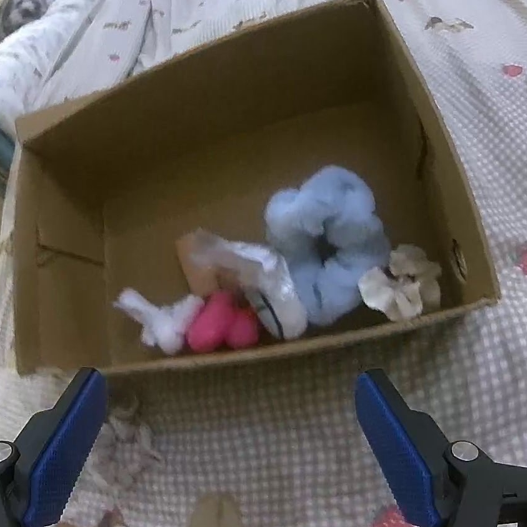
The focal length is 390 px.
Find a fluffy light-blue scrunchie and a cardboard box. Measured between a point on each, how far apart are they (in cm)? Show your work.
Fluffy light-blue scrunchie: pixel (329, 216), depth ≈ 21.5 cm
Cardboard box: pixel (193, 143), depth ≈ 31.3 cm
Offset in the image plane ≈ 11.8 cm
Depth offset = 31.3 - 21.5 = 9.8 cm
Straight-line distance = √(offset in the image plane² + depth offset²) = √(11.8² + 9.8²) = 15.3 cm
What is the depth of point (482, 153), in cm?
24.9
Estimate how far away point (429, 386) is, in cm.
18.3
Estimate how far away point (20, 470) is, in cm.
6.7
